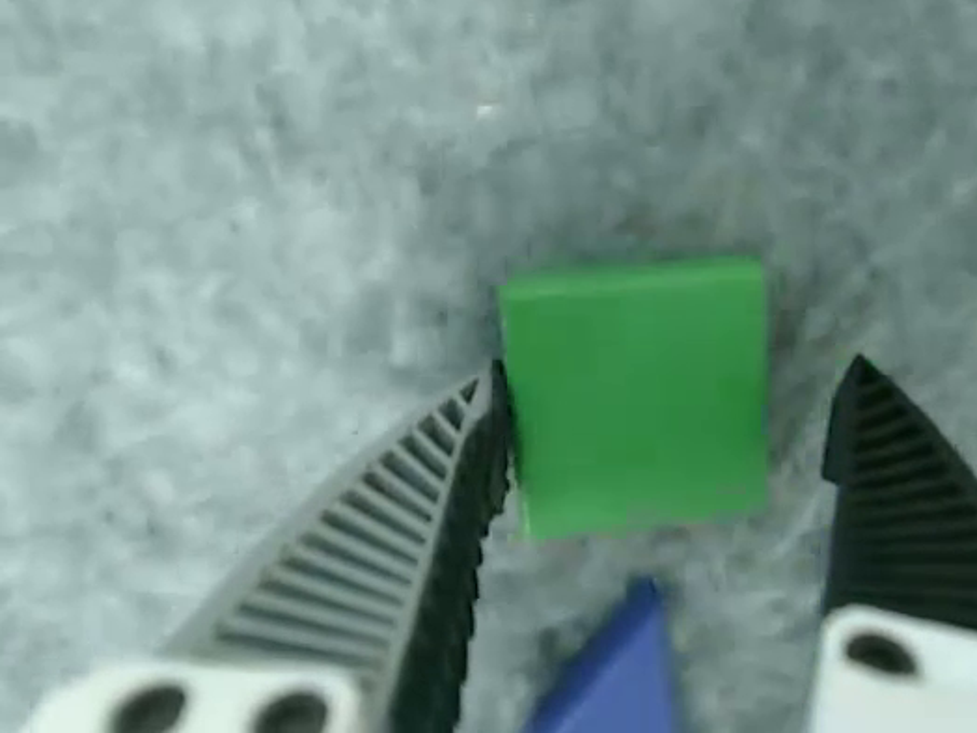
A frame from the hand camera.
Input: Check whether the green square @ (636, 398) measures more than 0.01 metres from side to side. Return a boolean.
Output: true
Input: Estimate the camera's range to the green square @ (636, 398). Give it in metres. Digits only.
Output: 0.110
